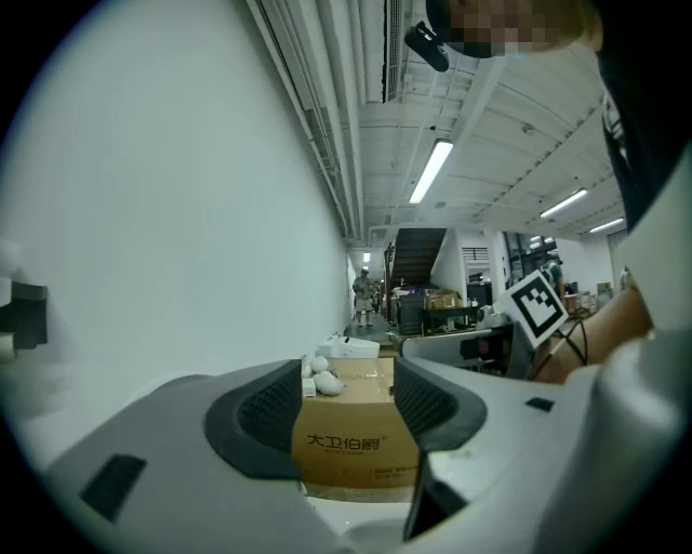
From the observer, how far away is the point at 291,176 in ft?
3.551

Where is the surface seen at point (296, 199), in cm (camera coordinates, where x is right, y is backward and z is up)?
(-41.7, -120.3, 62.8)

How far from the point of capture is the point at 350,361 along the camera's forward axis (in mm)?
1128

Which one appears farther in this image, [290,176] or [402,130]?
[402,130]

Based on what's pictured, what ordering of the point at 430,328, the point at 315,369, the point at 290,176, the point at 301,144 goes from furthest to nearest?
1. the point at 430,328
2. the point at 301,144
3. the point at 290,176
4. the point at 315,369

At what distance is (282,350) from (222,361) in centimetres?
47.4

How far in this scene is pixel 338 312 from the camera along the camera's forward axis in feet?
9.694

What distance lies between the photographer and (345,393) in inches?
27.56

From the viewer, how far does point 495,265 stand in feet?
9.672

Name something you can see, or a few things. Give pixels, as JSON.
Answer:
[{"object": "cardboard box", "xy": [348, 440]}]

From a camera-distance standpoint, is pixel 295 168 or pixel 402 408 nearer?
pixel 402 408

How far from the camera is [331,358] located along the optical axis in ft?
3.878

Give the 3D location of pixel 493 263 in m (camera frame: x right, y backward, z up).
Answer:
(3.335, -3.017, 0.327)

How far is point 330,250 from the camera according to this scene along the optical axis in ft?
8.050

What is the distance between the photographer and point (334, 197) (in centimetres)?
216.6

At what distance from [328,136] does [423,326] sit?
3406mm

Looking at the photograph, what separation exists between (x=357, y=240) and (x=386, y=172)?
2023mm

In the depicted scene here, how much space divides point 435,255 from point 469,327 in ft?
7.167
